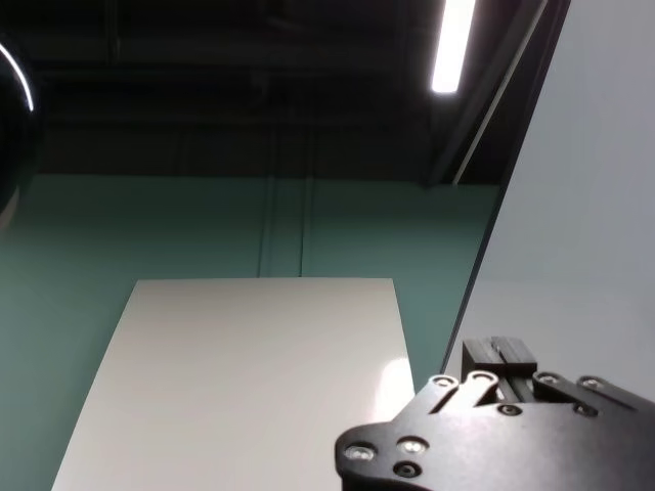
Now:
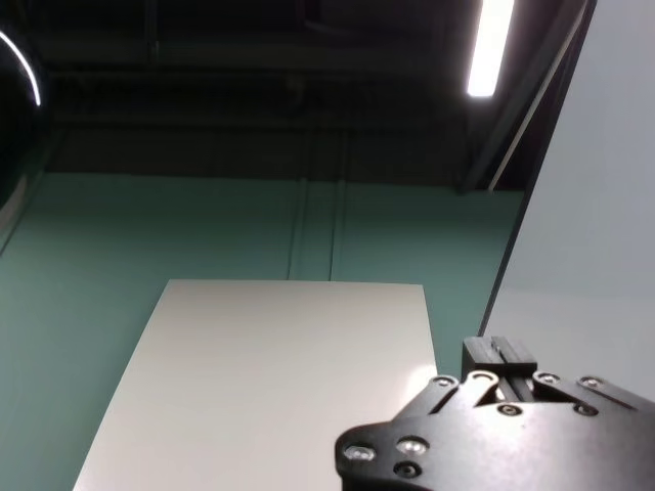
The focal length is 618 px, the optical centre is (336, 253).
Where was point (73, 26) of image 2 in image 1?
[31, 23]
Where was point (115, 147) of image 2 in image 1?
[76, 147]
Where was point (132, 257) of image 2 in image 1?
[99, 258]
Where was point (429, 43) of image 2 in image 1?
[392, 40]
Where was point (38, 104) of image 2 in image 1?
[31, 110]
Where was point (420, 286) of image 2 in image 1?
[390, 280]
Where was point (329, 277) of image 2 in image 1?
[299, 273]
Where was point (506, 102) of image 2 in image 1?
[469, 98]
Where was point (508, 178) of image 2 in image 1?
[471, 172]
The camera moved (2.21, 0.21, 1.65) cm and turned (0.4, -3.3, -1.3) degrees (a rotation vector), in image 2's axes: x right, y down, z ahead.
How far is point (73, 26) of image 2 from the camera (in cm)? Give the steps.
In image 1: (31, 23)
Lens distortion: small
Without the rotation = (31, 23) rotated by (-0.4, 3.3, 1.3) degrees = (80, 27)
Disparity in x = 80 - 73 = 7 px, too small to triangulate
Estimated depth ≈ 239.1 cm
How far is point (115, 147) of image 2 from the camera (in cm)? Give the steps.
In image 1: (76, 147)
Lens distortion: small
Without the rotation = (76, 147) rotated by (-0.4, 3.3, 1.3) degrees = (120, 148)
Disparity in x = 120 - 115 = 5 px, too small to triangulate
Estimated depth ≈ 264.0 cm
